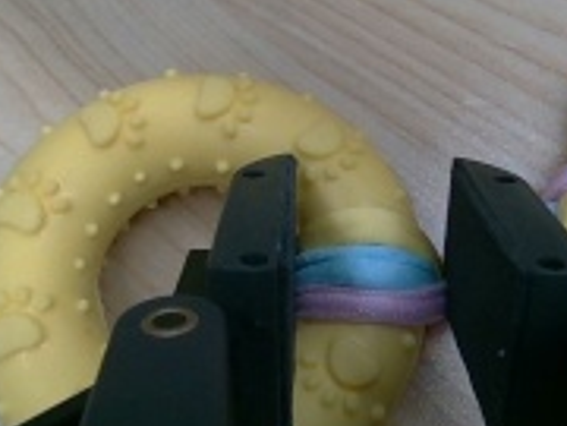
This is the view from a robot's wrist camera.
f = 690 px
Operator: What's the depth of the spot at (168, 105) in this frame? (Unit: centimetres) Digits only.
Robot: 9.7
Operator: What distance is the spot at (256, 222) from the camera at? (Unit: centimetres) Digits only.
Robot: 8.1
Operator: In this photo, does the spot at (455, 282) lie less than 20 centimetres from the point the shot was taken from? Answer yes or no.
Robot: yes
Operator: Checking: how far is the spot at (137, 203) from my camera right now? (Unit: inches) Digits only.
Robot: 4.1
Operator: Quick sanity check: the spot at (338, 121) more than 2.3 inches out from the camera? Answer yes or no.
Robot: yes
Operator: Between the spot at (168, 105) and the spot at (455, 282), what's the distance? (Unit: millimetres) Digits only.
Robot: 47
